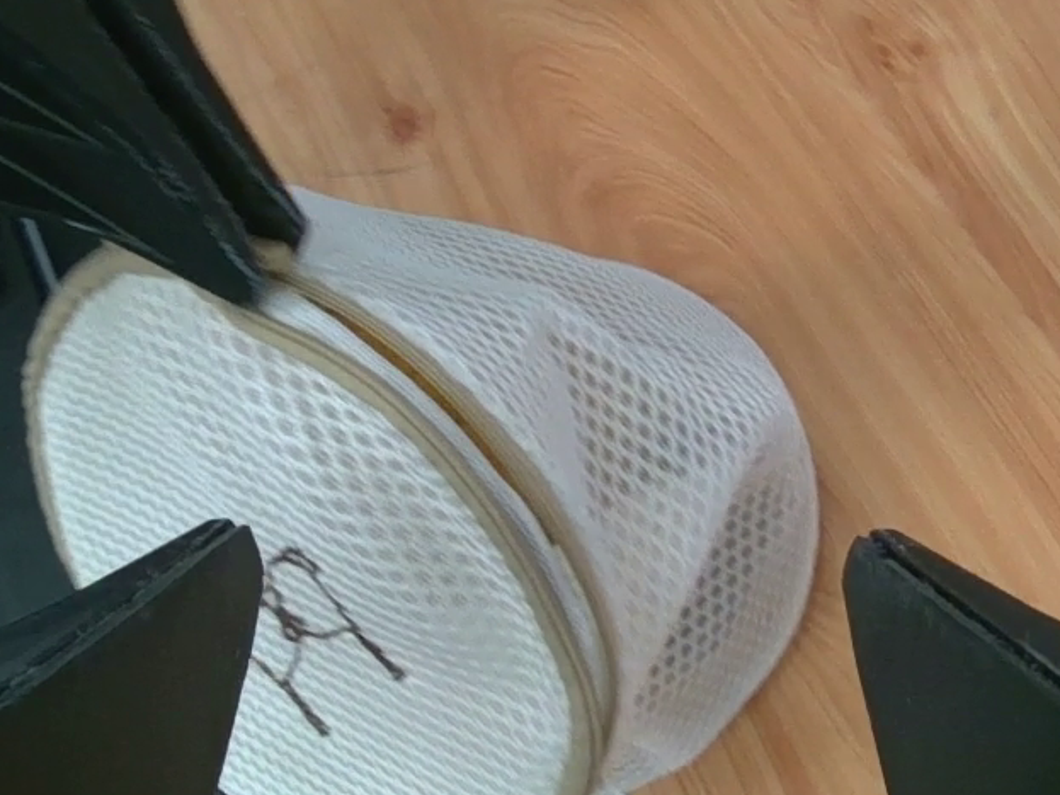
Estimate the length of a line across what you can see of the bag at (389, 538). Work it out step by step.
Real span ≈ 20.1 cm
Opposite edges: (37, 470), (798, 617)
Span in pixels = √((798 - 37)² + (617 - 470)²) = 775 px
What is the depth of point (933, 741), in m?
0.12
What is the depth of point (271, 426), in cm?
20.8
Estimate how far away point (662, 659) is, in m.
0.25
